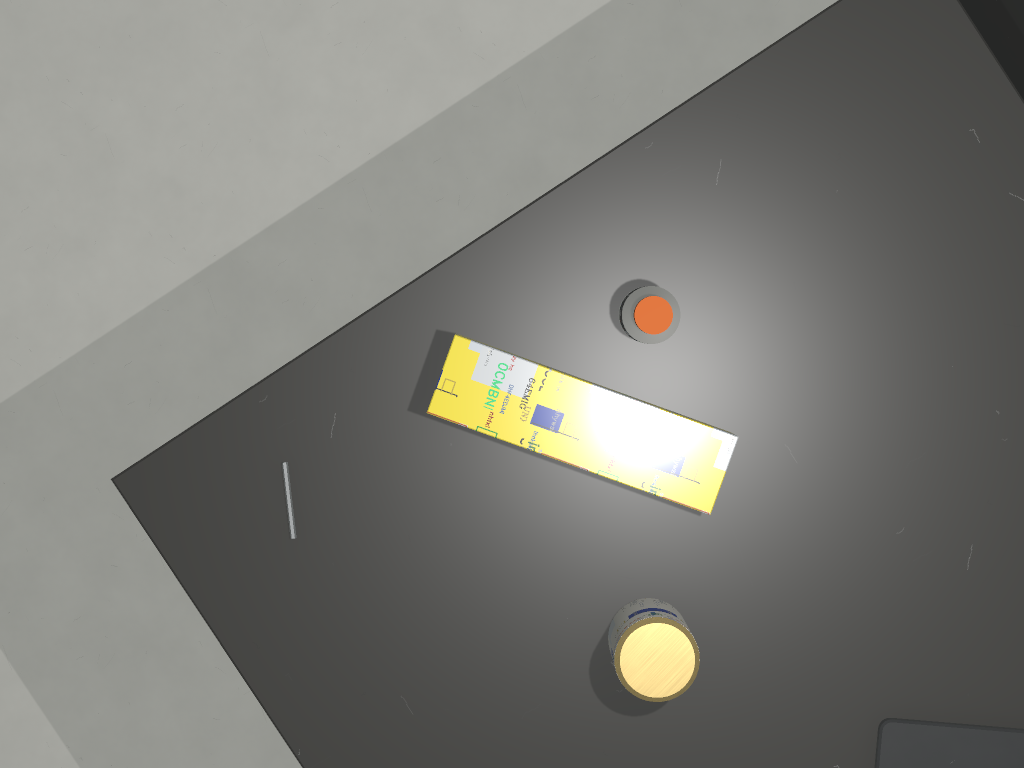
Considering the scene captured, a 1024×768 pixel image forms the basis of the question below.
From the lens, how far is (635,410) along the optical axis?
1807 millimetres

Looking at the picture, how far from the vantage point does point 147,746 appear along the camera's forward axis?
8.518ft

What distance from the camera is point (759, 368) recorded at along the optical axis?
187.1 cm

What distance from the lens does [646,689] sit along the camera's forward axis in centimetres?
175.7

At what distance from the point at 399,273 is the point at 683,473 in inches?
32.93

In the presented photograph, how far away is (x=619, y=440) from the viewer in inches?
71.16

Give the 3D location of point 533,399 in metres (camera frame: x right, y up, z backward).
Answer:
(0.017, -0.012, -1.806)

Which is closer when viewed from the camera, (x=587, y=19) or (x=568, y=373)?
(x=568, y=373)

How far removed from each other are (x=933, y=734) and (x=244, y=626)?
0.573m

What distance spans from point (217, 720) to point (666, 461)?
0.966m

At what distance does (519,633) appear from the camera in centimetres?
187.8

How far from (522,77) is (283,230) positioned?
320mm

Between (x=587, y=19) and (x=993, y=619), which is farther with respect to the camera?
(x=587, y=19)

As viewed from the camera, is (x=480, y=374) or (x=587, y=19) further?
(x=587, y=19)

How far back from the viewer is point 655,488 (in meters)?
1.809

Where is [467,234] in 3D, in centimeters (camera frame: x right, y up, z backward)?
(-5.0, 16.9, -257.6)

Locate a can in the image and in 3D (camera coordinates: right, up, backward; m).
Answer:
(653, 650), at (0.109, -0.205, -1.756)

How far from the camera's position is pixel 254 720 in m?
2.595
